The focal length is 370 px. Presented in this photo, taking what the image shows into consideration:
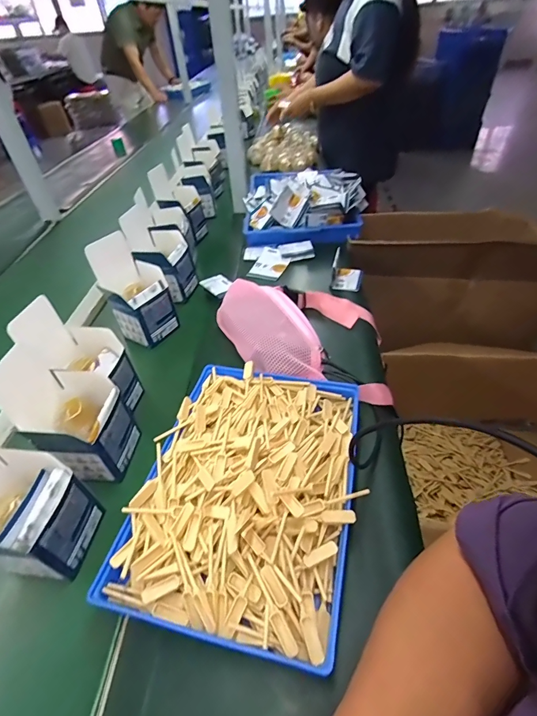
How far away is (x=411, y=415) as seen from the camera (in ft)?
3.168

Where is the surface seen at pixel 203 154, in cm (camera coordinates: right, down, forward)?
(-21.0, -66.3, 118.1)

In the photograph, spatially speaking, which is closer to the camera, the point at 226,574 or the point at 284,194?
the point at 226,574

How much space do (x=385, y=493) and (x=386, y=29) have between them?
4.325 feet

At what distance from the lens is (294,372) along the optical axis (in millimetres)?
535

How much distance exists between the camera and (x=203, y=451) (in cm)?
44.5

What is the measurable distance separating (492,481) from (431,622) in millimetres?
718

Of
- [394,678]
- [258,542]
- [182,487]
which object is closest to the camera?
[394,678]

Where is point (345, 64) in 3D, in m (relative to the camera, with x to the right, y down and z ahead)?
(0.234, -0.894, 1.099)

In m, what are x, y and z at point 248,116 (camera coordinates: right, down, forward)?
(-0.095, -1.123, 1.687)

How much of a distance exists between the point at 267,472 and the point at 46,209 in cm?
112.1

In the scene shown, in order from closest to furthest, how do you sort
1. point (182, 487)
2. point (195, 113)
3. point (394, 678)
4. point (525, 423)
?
point (394, 678) → point (182, 487) → point (525, 423) → point (195, 113)

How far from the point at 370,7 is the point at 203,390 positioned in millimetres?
1172

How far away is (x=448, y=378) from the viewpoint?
0.902 m

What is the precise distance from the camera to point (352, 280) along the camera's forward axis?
0.763m

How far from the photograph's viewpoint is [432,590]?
30.5 centimetres

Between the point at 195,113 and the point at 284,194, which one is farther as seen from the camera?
the point at 195,113

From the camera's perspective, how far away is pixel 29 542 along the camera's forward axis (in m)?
0.344

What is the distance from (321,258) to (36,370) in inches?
24.01

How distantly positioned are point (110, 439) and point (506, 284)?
3.332ft

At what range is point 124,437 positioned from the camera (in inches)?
19.31

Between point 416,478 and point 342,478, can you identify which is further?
point 416,478

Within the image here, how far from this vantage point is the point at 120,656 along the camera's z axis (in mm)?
350
